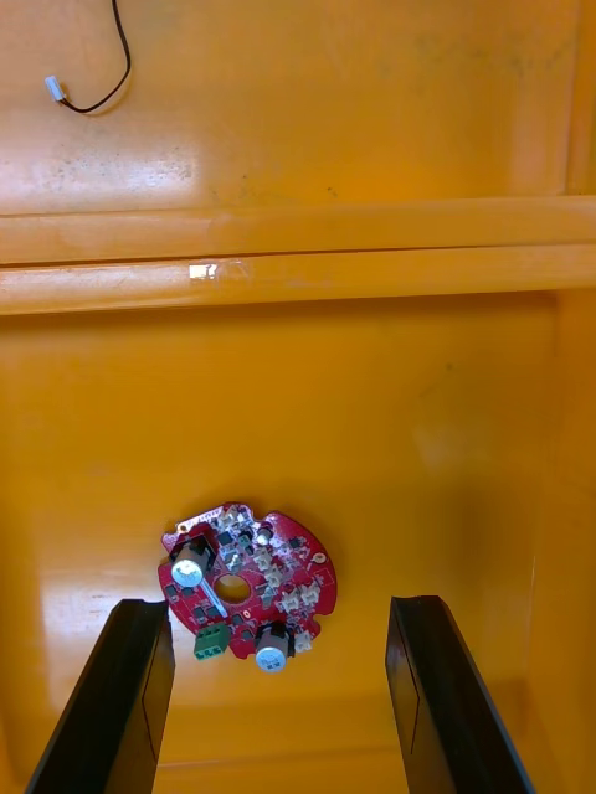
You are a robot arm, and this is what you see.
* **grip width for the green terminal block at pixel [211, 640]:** 0.7 in
